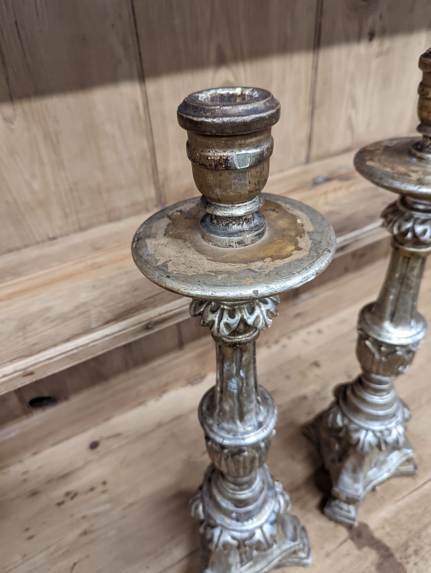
What's the z-distance of the carved leaf ornament at pixel column 234, row 314 from the camera (cm)? Format: JSON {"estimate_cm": 31.2}
Let me know whether the scrolled foot at pixel column 358, row 454 is farther from the camera than 30 centimetres. Format: JSON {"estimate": true}
Pixel column 387, row 128: less than 30 centimetres from camera? Format: JSON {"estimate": false}
closer one? pixel column 222, row 285 / pixel column 144, row 194
Format: JSON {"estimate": "pixel column 222, row 285"}
What's the as-the-crow-flies distance from the carved leaf ornament at pixel column 234, row 314 to the scrolled foot at pixel column 358, row 454 (cm)? Format: JSON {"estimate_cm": 23.3}
What distance separates pixel column 366, row 467 from the camera (cm)? Format: JSON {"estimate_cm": 47.2}
